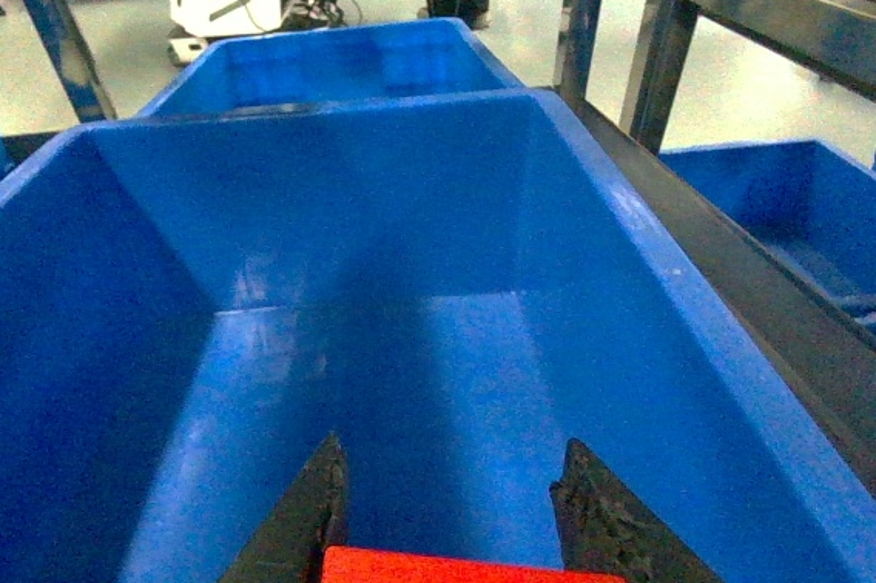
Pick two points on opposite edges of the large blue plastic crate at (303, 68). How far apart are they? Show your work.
Physical size ~ 34.0 cm
Opposite edges: (175, 79), (490, 52)
Size in the image = sqrt((490 - 175)**2 + (79 - 52)**2) = 316 px
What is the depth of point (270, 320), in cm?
52.6
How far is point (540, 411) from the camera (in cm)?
42.2
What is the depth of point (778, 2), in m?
0.58
